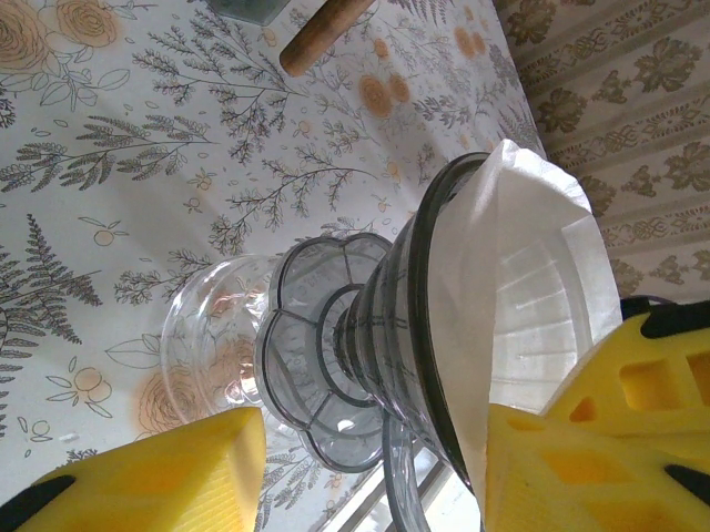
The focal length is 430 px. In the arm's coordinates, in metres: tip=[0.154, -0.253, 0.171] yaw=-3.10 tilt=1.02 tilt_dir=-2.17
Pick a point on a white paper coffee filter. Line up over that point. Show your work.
White paper coffee filter: pixel (533, 266)
Spot straight below the gripper: (133, 411)
Offset right in the image ≈ 0.083 m
Offset up in the image ≈ 0.052 m
Image right, in the arm's axes = (cos(yaw), sin(yaw)) = (cos(-3.10), sin(-3.10)) = (-0.999, -0.042)
Image up, in the arm's axes = (-sin(yaw), cos(yaw)) = (0.042, -0.999)
Move = offset right · image right + offset up · image up = 0.083 · (-0.999, -0.042) + 0.052 · (0.042, -0.999) = (-0.081, -0.055) m
Target = tip + move = (0.154, -0.253) + (-0.081, -0.055) = (0.073, -0.308) m
Length of the move = √((-0.081)² + (-0.055)²) = 0.098 m
Lined up already (within 0.02 m)? 0.098 ≥ 0.02, so no
